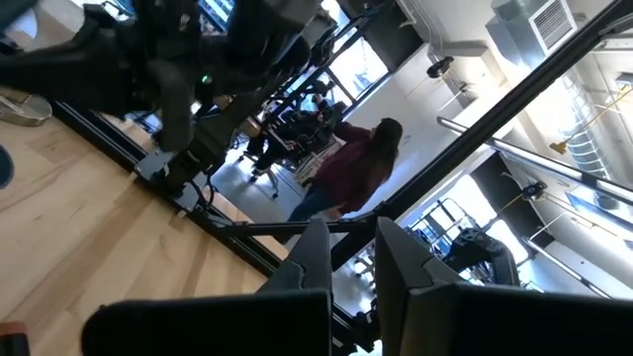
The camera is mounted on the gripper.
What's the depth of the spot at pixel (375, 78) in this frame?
About 4.44 m
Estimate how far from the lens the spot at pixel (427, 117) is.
About 4.53 m
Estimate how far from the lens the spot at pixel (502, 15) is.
About 2.45 m
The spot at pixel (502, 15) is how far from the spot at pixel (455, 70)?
About 1.88 m
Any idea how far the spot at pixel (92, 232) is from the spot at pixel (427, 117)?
About 4.61 m
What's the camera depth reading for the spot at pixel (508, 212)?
About 4.72 m
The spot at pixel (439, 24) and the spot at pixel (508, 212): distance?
About 2.86 m
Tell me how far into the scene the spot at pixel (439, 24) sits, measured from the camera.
About 3.89 m
